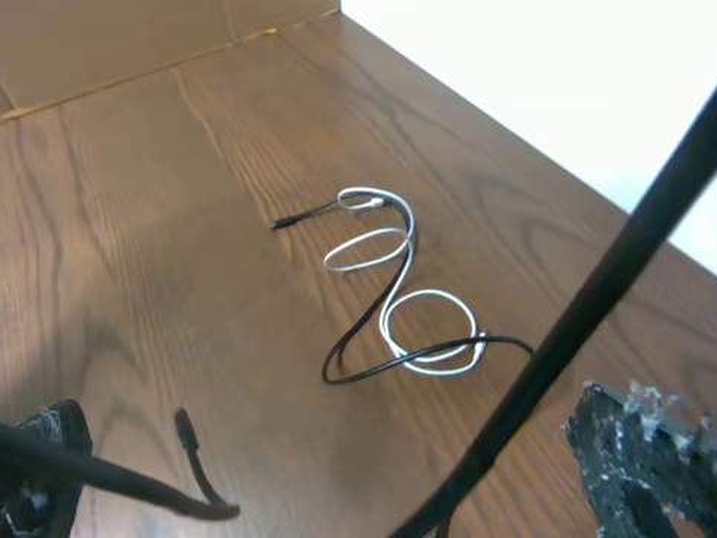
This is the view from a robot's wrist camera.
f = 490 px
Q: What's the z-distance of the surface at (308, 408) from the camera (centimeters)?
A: 42.7 cm.
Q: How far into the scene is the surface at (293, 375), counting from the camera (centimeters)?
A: 44.7 cm.
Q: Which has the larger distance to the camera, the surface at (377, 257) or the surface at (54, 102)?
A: The surface at (54, 102).
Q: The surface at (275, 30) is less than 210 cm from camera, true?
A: Yes.
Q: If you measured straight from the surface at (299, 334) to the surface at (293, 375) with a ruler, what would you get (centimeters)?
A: 4.5 cm.
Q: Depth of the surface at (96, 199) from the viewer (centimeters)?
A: 60.7 cm.
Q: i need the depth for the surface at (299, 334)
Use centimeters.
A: 47.4 cm.
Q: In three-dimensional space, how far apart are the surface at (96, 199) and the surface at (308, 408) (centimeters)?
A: 41.0 cm.
